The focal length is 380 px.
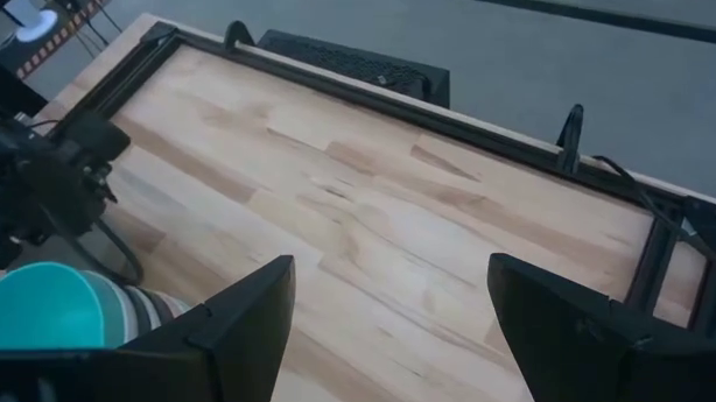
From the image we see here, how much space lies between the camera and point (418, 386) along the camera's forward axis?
0.401m

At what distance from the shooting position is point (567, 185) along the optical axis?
470mm

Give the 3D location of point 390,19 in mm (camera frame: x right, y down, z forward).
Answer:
(170, -965, 2008)

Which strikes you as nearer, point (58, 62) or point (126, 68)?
point (126, 68)

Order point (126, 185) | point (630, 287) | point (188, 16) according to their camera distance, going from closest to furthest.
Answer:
point (630, 287)
point (126, 185)
point (188, 16)

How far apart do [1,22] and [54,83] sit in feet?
2.452

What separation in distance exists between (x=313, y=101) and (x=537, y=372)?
1.926 feet

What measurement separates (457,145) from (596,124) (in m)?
1.254

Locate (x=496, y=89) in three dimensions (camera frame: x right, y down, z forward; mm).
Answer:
(603, -488, 1651)

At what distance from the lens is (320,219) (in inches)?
20.41

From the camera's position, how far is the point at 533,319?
0.084 metres

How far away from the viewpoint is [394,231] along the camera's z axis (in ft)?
1.605

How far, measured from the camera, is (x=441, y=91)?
964 millimetres

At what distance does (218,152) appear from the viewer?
2.019 ft

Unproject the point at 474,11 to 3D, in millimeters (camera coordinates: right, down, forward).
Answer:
(586, -960, 1909)

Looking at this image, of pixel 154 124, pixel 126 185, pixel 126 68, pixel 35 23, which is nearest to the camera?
pixel 126 185

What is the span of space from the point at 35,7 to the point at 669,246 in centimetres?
377.8

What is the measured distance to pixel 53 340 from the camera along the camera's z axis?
33.6 cm

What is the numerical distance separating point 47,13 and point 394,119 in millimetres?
3384

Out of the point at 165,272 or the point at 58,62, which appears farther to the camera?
the point at 58,62

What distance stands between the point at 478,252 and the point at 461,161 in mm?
131

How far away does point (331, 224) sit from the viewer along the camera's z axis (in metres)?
0.512

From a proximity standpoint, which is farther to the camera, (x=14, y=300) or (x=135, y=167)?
(x=135, y=167)
